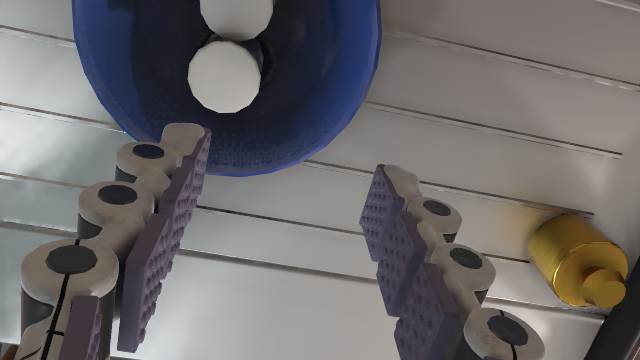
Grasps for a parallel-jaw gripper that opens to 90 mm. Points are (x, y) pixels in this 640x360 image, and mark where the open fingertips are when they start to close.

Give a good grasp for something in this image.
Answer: [[532, 296], [623, 223]]

